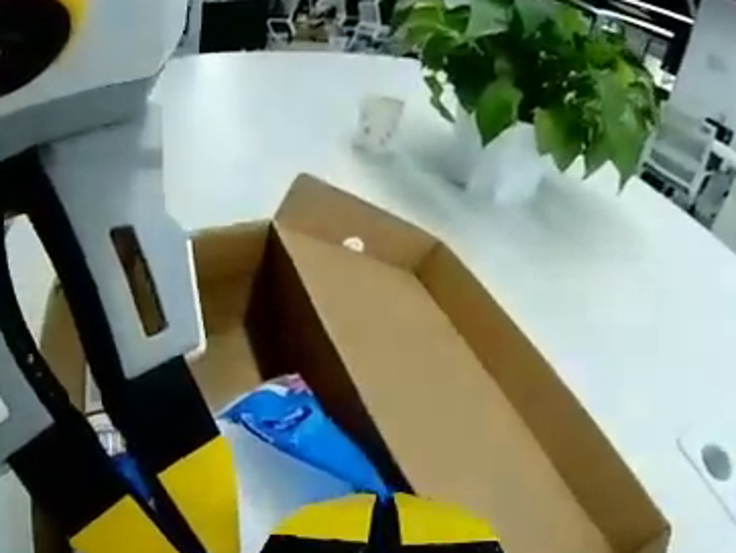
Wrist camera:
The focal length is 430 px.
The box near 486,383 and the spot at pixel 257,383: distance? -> approx. 162 millimetres
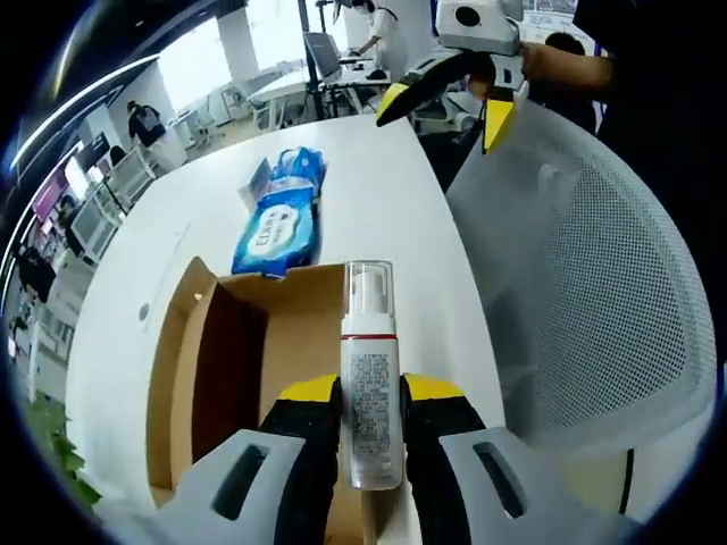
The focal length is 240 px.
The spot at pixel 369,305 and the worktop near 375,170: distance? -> approx. 414 millimetres
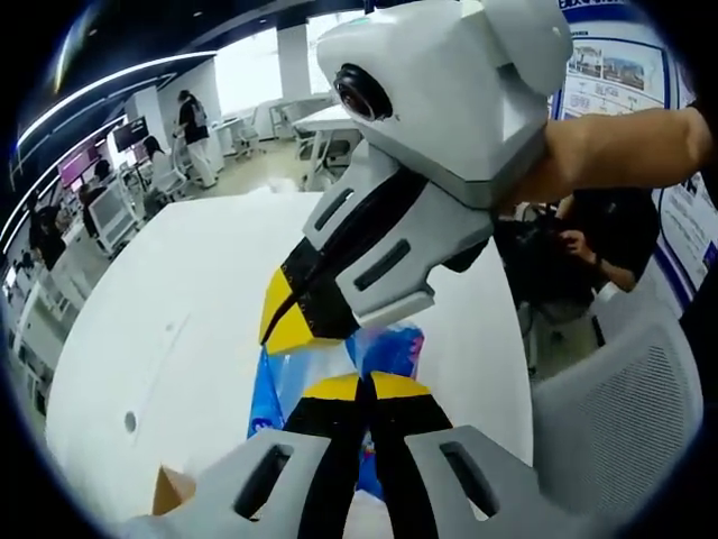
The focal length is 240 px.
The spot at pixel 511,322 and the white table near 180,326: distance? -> approx. 570 millimetres
